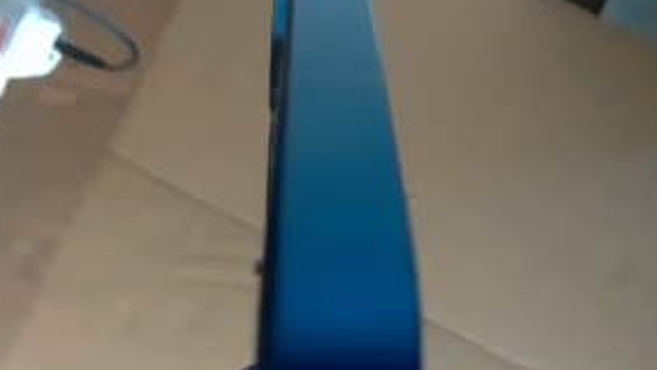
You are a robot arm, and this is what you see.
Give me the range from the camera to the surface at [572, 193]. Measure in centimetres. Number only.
89.0
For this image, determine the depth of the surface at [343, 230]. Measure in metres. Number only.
0.069
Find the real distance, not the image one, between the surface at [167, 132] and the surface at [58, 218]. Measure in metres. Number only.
0.168
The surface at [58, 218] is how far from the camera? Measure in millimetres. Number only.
901
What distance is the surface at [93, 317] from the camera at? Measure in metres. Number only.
0.962
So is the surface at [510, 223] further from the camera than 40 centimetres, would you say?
yes
